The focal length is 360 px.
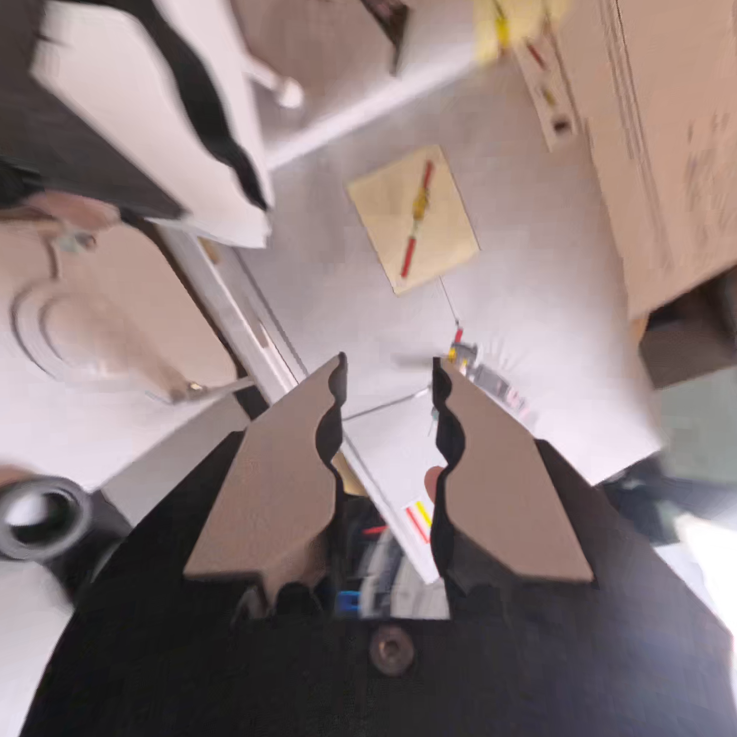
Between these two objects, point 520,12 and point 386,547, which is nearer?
point 520,12

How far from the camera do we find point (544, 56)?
0.582ft

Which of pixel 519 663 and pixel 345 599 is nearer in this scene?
pixel 519 663

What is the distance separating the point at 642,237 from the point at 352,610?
358 millimetres

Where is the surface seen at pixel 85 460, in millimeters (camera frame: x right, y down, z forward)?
(-183, 62, 247)

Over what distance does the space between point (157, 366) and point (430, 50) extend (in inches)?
11.14

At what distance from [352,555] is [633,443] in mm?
242

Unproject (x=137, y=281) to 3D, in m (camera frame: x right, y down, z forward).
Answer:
(-0.195, -0.071, 0.332)

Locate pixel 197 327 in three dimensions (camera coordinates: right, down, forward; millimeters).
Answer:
(-165, -37, 372)

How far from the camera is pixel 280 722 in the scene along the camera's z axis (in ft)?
0.13

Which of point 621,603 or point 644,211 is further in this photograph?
point 644,211

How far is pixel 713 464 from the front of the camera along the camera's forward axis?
11.822 ft

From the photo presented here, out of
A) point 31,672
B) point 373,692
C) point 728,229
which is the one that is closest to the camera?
point 373,692

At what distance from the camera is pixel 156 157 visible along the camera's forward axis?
0.09 meters

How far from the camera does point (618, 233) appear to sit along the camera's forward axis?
0.682ft

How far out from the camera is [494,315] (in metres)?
0.20

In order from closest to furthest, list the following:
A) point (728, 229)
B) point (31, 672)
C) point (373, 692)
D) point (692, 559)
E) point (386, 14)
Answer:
point (373, 692)
point (386, 14)
point (31, 672)
point (728, 229)
point (692, 559)

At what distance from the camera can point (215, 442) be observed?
1.125ft

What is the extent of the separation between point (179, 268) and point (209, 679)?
415 mm

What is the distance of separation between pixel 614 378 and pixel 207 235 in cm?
23.6

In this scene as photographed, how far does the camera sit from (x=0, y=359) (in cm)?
23.2

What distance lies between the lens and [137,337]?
0.31 metres
